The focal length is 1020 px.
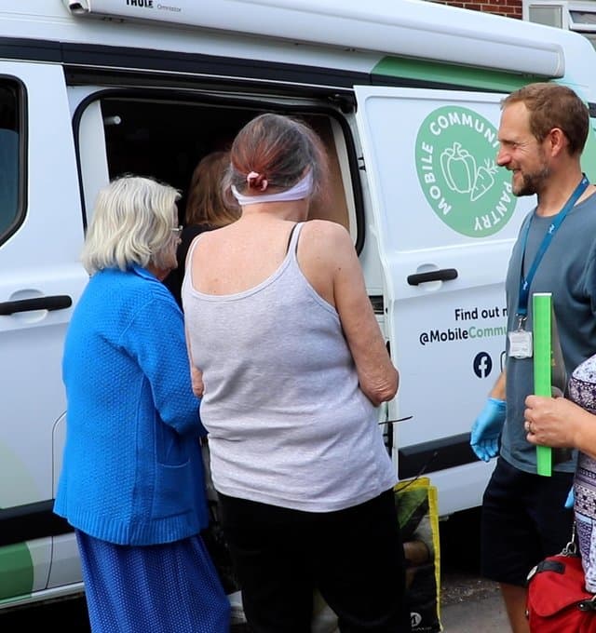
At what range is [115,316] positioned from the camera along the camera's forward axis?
258cm

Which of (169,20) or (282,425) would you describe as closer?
(282,425)

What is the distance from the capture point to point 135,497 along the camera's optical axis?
2.60 metres

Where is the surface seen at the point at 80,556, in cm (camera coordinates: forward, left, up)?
(278, 59, -65)

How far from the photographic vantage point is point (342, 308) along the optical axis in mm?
2160

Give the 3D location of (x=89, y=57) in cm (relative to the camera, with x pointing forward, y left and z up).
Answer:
(305, 62, 77)

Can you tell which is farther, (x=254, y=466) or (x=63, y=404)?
(x=63, y=404)

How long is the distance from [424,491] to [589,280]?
0.97m

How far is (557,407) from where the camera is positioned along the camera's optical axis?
195 centimetres

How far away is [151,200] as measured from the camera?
268cm

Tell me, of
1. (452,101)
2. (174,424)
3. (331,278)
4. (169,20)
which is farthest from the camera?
(452,101)

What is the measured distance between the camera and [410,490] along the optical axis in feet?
9.87

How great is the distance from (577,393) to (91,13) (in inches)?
73.5

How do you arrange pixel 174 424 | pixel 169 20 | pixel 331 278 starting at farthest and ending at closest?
pixel 169 20 → pixel 174 424 → pixel 331 278

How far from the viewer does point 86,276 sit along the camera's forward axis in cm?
303

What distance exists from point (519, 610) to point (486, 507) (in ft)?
1.07

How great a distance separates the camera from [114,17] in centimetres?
305

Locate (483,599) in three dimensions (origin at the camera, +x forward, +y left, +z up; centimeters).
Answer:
(409, -74, -113)

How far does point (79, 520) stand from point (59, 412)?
44 centimetres

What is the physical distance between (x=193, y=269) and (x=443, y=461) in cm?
173

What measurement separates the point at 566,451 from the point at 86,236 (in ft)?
4.76

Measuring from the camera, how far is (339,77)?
12.0 ft

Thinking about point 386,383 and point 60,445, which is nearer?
point 386,383
